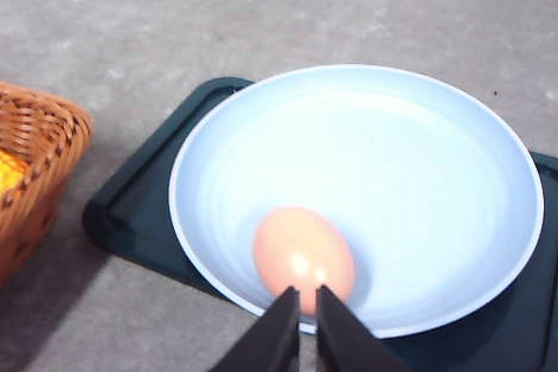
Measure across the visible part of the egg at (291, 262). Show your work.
True span: about 4.4 cm
Edge pixels: (260, 276), (345, 240)
Span in pixels = sqrt((345 - 260)^2 + (276 - 240)^2) = 92 px
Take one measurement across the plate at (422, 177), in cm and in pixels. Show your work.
True span: about 19.2 cm
Edge pixels: (175, 162), (539, 232)
Span in pixels = sqrt((539 - 175)^2 + (232 - 162)^2) = 371 px
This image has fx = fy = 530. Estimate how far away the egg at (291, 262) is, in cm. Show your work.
Depth = focal length * true span / span in pixels = 530 * 4.4 / 92 = 25.3 cm
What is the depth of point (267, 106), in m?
0.35
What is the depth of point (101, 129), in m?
0.37
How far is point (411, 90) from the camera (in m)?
0.35
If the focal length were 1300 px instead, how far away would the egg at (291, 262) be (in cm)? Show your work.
Depth = focal length * true span / span in pixels = 1300 * 4.4 / 92 = 62.2 cm
